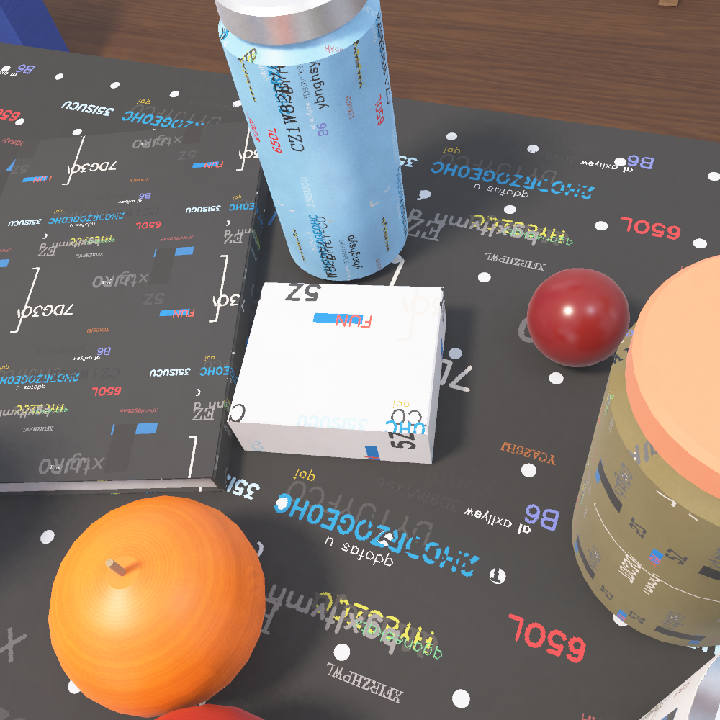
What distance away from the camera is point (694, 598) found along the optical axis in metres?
0.22

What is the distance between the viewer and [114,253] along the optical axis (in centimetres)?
39.5

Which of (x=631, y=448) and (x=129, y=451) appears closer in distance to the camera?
(x=631, y=448)

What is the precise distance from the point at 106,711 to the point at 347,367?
0.16m

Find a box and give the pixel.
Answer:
(342, 371)

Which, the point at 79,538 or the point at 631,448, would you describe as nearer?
the point at 631,448

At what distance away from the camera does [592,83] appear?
153.0cm

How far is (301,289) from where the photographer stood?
0.35 m

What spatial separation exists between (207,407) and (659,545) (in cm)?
19.9

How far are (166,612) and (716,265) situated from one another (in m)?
0.19

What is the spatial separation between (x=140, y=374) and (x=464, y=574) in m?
0.17

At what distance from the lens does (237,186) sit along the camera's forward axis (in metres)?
0.41

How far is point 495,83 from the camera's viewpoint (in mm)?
1571

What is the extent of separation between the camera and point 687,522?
18.7cm

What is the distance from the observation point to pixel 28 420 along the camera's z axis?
344 millimetres

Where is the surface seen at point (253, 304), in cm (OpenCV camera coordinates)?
(-5.4, -2.8, 38.3)

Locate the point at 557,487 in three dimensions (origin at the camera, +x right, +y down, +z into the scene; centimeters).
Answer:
(8.1, 5.2, 30.8)

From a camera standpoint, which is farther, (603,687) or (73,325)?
(73,325)
